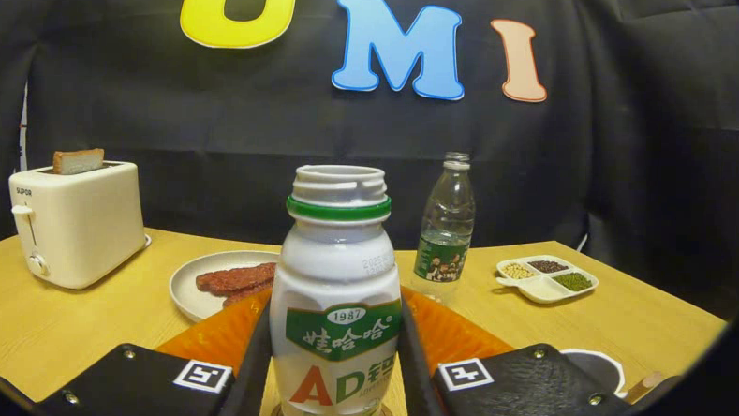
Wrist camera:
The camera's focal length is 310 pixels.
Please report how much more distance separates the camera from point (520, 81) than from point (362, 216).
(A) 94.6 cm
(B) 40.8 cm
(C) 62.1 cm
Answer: C
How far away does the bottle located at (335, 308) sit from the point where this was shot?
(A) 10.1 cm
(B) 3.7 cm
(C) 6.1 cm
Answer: A
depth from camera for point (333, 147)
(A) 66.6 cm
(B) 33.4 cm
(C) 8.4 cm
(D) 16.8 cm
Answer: A
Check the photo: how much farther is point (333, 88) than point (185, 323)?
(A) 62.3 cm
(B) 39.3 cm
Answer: B
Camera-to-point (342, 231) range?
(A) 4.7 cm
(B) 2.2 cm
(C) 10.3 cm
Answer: C
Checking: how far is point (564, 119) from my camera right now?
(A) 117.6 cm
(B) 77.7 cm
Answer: B
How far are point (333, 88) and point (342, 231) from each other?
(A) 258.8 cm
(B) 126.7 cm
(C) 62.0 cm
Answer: C
